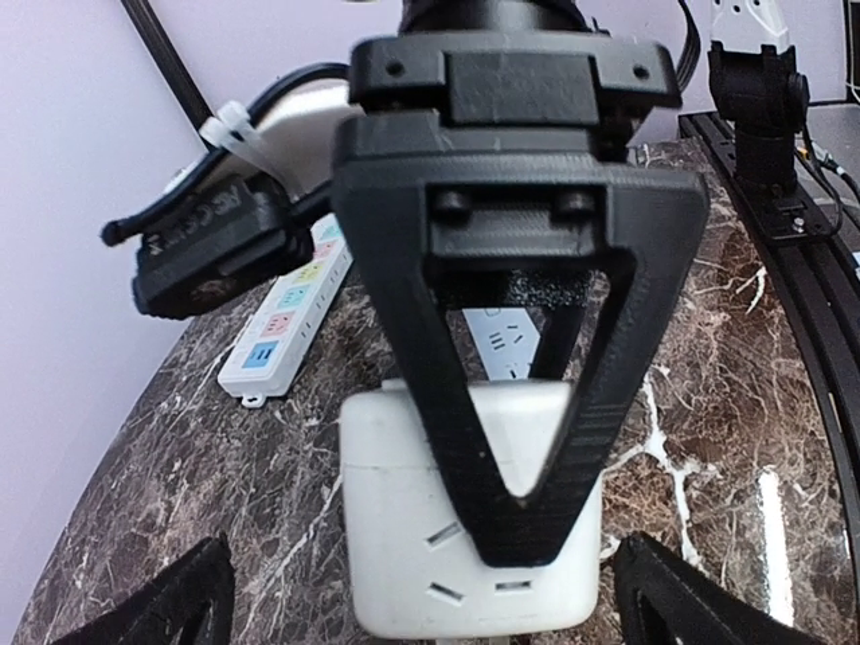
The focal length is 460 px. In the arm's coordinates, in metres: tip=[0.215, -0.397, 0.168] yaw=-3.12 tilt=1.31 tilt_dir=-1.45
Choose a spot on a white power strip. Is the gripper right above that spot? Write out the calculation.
White power strip: at (261, 368)
Going straight down, the gripper lands at: (430, 568)
Offset right in the picture ~ -0.210 m
Offset up in the picture ~ 0.254 m
Picture right, in the arm's axes = (cos(yaw), sin(yaw)) = (cos(-3.12), sin(-3.12)) = (-1.000, -0.022)
Picture up, in the arm's axes = (-sin(yaw), cos(yaw)) = (0.022, -1.000)
Move = offset right * picture right + offset up * picture up = -0.210 * (-1.000, -0.022) + 0.254 * (0.022, -1.000) = (0.216, -0.249) m
Target = tip + move = (0.215, -0.397) + (0.216, -0.249) = (0.431, -0.646) m
Distance to move = sqrt(0.216**2 + (-0.249)**2) = 0.330 m
Lined up (within 0.02 m)? 0.330 >= 0.02, so no
